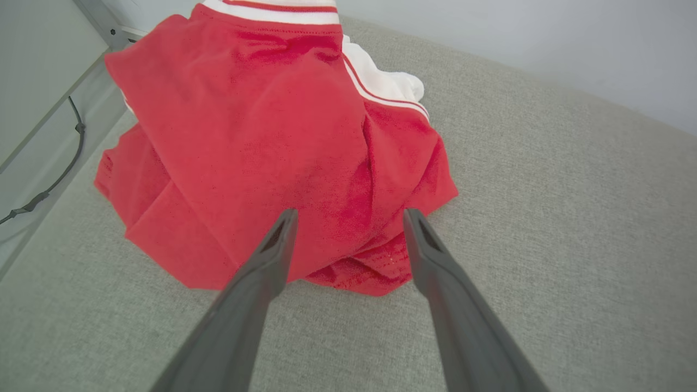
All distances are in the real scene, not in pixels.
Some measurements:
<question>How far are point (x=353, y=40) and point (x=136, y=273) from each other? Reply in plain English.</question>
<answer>Point (x=136, y=273) lies at a distance from point (x=353, y=40) of about 25.5 cm.</answer>
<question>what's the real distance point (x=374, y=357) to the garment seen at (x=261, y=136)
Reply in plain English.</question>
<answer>Straight-line distance, point (x=374, y=357) to the garment seen at (x=261, y=136): 13.3 cm.</answer>
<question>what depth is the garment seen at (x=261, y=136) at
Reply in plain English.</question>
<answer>The range from the camera to the garment seen at (x=261, y=136) is 14.1 cm.</answer>
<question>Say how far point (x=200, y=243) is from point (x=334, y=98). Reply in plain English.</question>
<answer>Measured point to point, point (x=200, y=243) and point (x=334, y=98) are 10.6 cm apart.</answer>
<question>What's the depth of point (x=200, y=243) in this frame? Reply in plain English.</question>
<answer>From where the picture was taken, point (x=200, y=243) is about 13.8 cm away.</answer>
